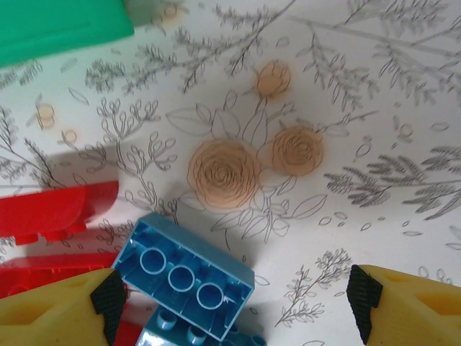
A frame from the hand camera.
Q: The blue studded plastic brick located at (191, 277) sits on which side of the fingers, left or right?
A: left
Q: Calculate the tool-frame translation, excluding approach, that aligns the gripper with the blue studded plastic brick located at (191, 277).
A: 21 mm left, then 33 mm down
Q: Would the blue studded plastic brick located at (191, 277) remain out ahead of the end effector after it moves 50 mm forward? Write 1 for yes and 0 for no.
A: 0
